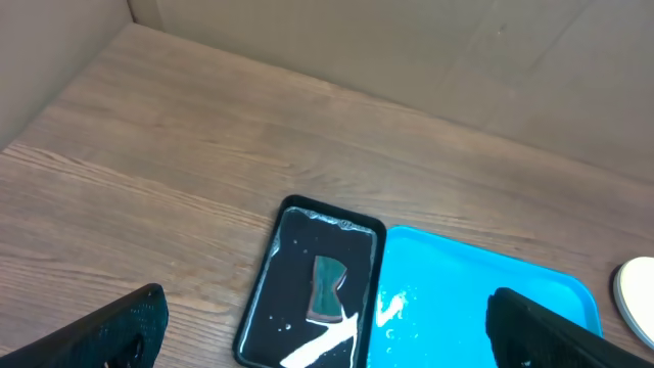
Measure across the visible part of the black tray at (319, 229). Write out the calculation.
True size ≈ 19.0 cm
Opposite edges: (257, 278), (374, 297)
Apparent size = √((374 − 257)² + (297 − 278)²) = 119 px
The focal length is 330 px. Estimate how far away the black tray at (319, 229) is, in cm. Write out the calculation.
Depth = focal length × true size ÷ apparent size = 330 × 19.0 ÷ 119 = 52.7 cm
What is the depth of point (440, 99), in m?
0.753
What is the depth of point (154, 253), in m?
0.518
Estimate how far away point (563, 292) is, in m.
0.607
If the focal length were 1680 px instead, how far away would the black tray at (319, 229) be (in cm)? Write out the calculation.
Depth = focal length × true size ÷ apparent size = 1680 × 19.0 ÷ 119 = 268.2 cm
